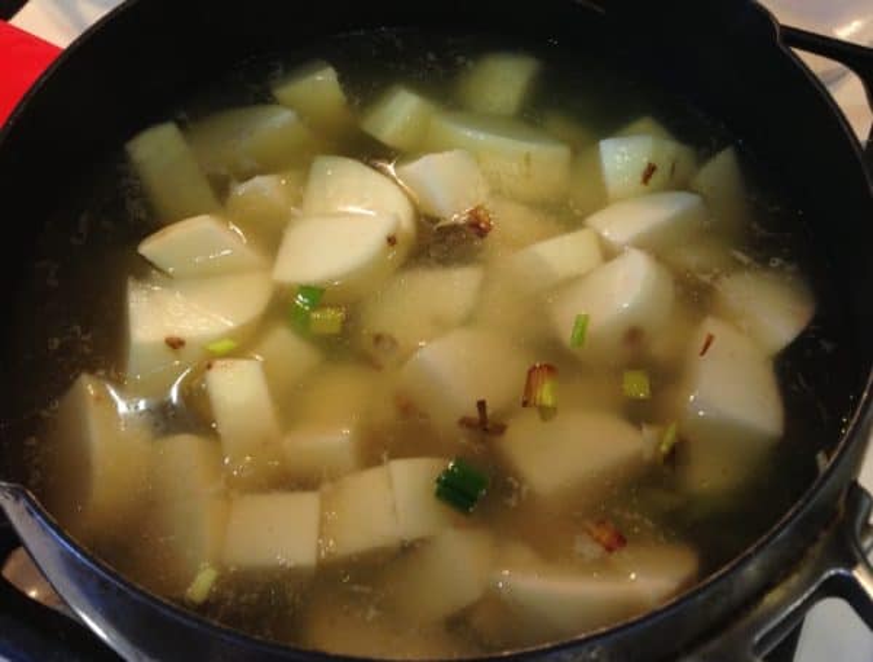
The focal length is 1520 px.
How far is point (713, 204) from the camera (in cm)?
46.1
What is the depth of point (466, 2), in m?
0.505
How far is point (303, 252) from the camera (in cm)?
43.8
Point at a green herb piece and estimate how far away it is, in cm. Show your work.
Pixel: (461, 486)
Opposite edges: (450, 463), (473, 508)
Span in the image = √((473 - 450)² + (508 - 463)²) = 51 px
Actual span ≈ 1.3 cm
Depth = focal length · actual span / span in the image = 1520 · 1.3 / 51 = 38.7 cm
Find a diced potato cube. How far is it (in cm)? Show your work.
Pixel: (726, 408)
Opposite edges: (722, 489), (732, 326)
Span in the image = √((732 - 722)² + (489 - 326)²) = 163 px
Actual span ≈ 4.4 cm
Depth = focal length · actual span / span in the image = 1520 · 4.4 / 163 = 41.0 cm
